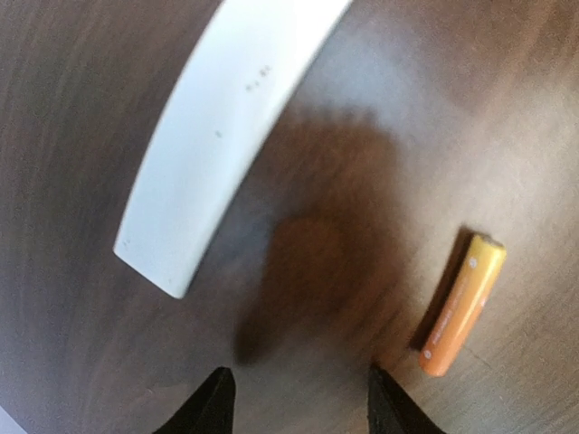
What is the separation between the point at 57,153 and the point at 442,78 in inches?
5.02

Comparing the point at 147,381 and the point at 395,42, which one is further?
the point at 147,381

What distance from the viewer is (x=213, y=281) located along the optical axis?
9.0 centimetres

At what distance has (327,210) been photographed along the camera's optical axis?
78 mm

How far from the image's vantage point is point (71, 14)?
7.0 centimetres

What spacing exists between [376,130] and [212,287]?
6.6 cm

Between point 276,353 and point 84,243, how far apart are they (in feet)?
0.27

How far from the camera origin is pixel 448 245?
0.08 m

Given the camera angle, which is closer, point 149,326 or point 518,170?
point 518,170

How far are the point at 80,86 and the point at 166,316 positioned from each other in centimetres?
8.6

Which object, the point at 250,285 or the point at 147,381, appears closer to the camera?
the point at 250,285

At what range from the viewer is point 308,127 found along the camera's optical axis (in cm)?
7.3

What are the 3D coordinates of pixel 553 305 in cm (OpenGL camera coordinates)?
(8.6, -2.7, -7.5)

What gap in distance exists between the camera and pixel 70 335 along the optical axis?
0.382 ft

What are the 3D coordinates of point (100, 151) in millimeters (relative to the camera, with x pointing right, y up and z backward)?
(-64, 24, -84)

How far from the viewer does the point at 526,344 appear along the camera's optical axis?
0.266ft

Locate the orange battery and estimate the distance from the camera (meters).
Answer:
(461,304), 0.072 meters

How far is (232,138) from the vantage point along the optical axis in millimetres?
74
